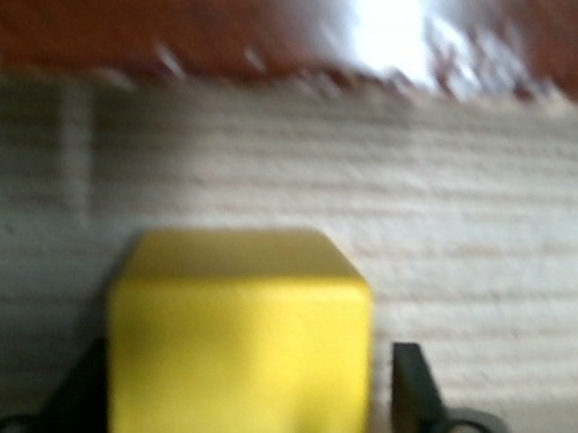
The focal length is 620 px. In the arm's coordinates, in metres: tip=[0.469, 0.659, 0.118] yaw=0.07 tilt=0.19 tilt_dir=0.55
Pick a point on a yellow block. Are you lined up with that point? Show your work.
Yellow block: at (240, 376)
Going straight down, the gripper lands at: (262, 370)
Gap right in the picture ≈ -0.009 m
Gap up in the picture ≈ 0.016 m
Picture right, in the arm's axes = (cos(yaw), sin(yaw)) = (cos(0.07), sin(0.07)) = (0.998, 0.070)
Picture up, in the arm's axes = (-sin(yaw), cos(yaw)) = (-0.070, 0.998)
Move = gap right × picture right + gap up × picture up = -0.009 × (0.998, 0.070) + 0.016 × (-0.070, 0.998) = (-0.010, 0.015) m
Target = tip + move = (0.469, 0.659) + (-0.010, 0.015) = (0.459, 0.674) m
Length of the move = √((-0.010)² + 0.015²) = 0.018 m
Lined up (within 0.02 m)? 0.018 < 0.02, so yes
